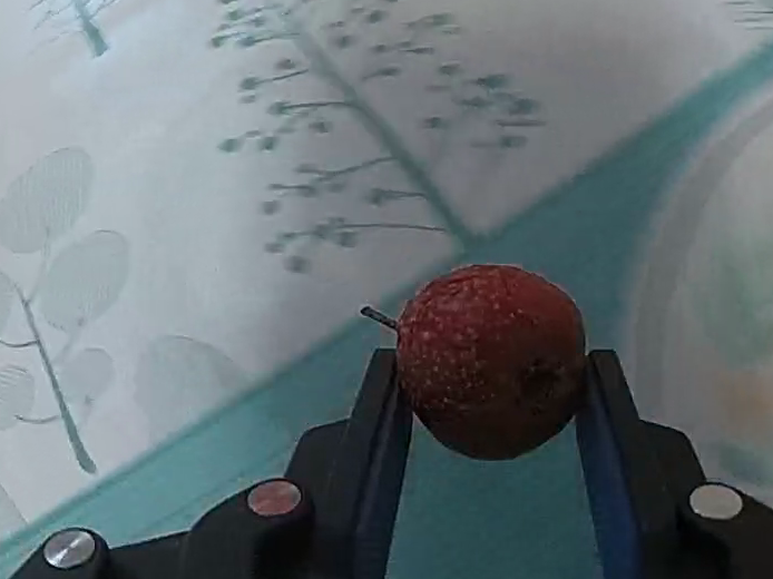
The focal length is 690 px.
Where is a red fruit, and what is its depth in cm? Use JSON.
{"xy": [489, 336], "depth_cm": 9.9}
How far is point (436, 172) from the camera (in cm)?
18.6
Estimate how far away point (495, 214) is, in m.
0.181
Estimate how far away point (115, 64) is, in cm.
20.7
